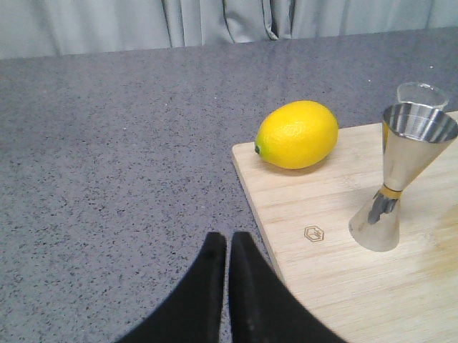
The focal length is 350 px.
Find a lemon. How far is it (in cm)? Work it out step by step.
Pixel: (296, 136)
Opposite edges: (262, 122), (334, 146)
Size in pixels = sqrt((334 - 262)**2 + (146 - 122)**2) = 76 px
Actual size ~ 7.6 cm
Depth = focal length * actual size / size in pixels = 350 * 7.6 / 76 = 35.0 cm
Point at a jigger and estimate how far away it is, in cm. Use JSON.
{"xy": [418, 131], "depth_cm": 24.9}
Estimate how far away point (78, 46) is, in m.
0.640
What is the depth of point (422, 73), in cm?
58.1
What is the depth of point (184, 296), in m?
0.076
